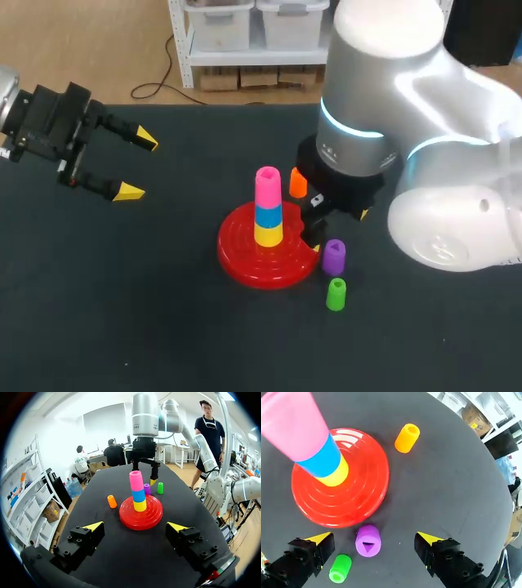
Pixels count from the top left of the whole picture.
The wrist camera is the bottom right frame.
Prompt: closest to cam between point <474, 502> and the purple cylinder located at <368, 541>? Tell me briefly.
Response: The purple cylinder located at <368, 541> is closest.

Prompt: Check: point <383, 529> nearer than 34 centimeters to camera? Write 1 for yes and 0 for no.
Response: 1

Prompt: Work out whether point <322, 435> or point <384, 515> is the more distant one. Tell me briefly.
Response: Point <384, 515> is more distant.

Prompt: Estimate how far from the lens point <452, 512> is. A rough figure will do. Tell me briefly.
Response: 21 centimeters, roughly.

